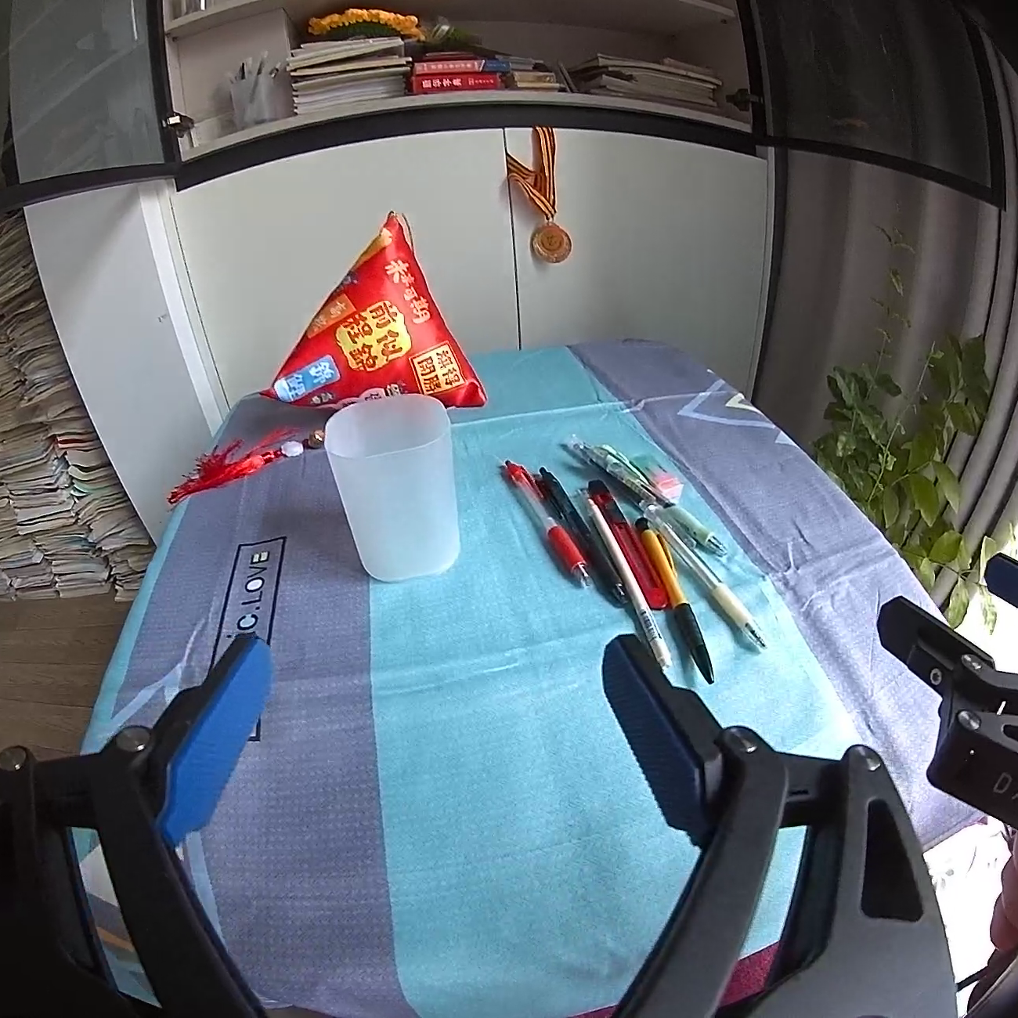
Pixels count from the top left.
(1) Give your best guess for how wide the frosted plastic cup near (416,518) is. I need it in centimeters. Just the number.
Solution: 6.3
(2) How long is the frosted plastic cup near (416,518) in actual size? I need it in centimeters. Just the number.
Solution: 11.2
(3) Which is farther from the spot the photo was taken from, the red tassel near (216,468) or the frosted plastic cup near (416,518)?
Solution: red tassel
